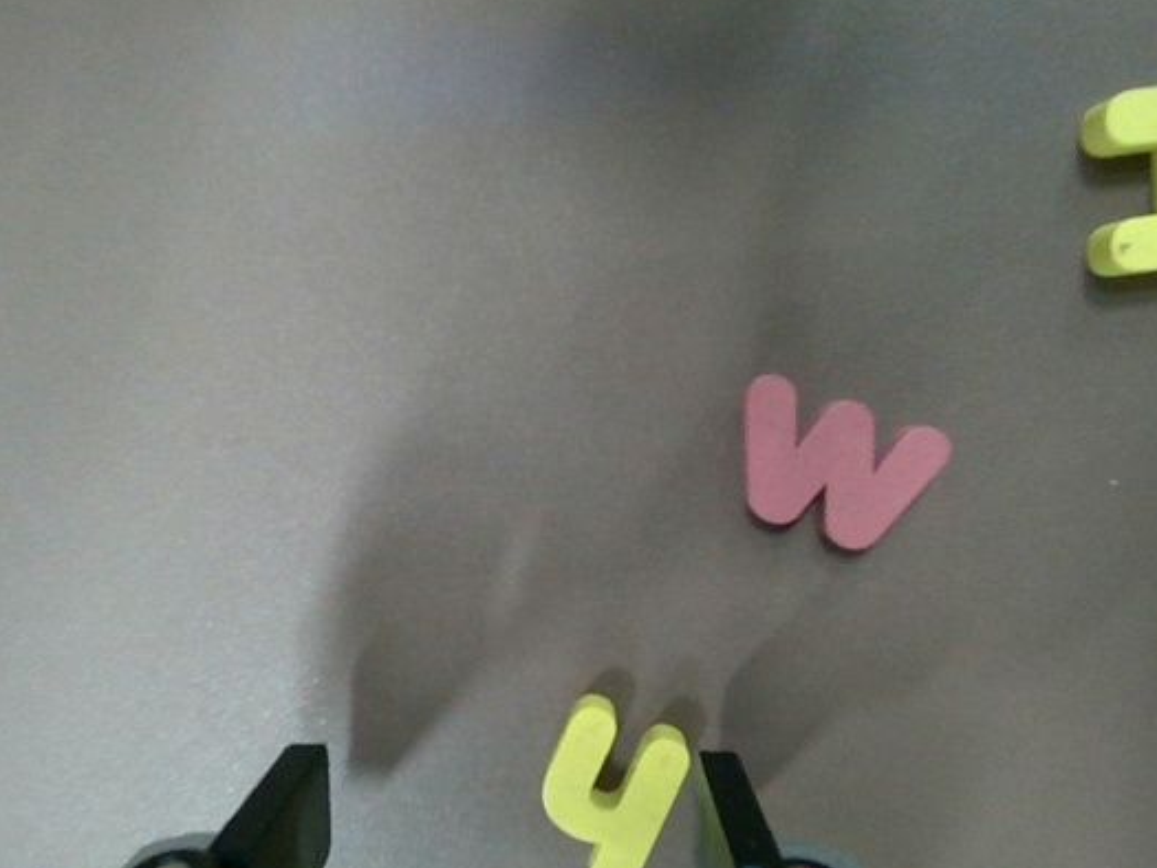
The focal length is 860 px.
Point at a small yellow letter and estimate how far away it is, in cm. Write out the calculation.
Position in the image: (624, 818)
Endpoints: (547, 773), (661, 824)
Size in pixels = √((661 − 547)² + (824 − 773)²) = 125 px
True size ≈ 2.3 cm
Depth = focal length × true size ÷ size in pixels = 860 × 2.3 ÷ 125 = 15.8 cm
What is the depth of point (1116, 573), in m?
0.15
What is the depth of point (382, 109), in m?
0.15
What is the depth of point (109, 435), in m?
0.16
